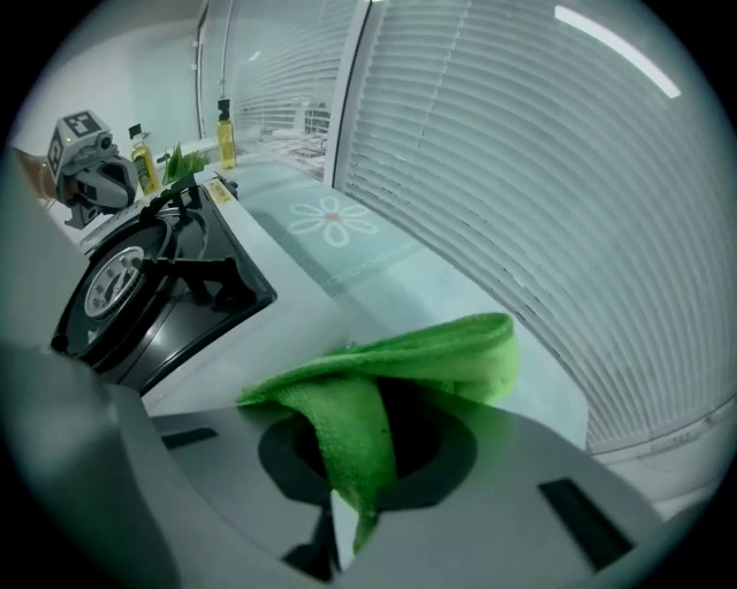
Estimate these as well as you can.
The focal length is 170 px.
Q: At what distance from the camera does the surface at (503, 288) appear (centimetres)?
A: 26 centimeters
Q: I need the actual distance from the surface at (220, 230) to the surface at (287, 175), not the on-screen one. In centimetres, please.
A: 39 centimeters
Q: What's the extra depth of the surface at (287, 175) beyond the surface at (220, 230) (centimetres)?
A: 27 centimeters
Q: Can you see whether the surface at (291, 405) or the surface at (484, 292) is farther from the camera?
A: The surface at (484, 292)
